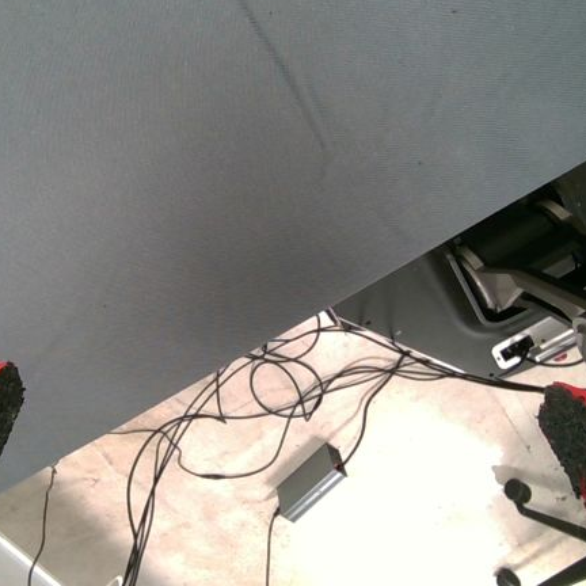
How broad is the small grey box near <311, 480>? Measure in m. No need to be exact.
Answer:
0.10
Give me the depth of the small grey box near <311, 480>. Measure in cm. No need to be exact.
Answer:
141
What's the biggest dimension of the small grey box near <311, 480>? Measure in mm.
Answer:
236
